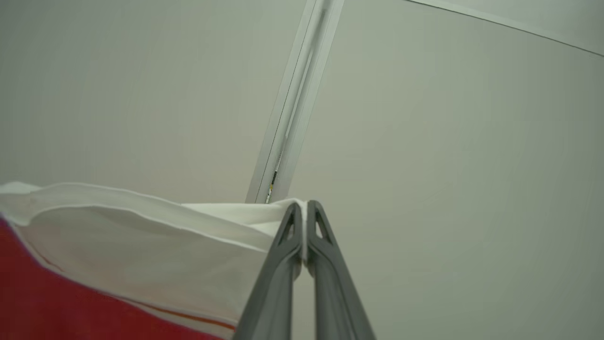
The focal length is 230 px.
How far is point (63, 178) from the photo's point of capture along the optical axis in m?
0.455

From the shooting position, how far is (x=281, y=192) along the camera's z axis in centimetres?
44.7

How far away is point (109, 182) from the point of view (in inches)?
17.85

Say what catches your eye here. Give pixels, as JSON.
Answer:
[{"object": "pale vertical post", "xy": [292, 108]}]

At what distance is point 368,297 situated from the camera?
42.1 cm
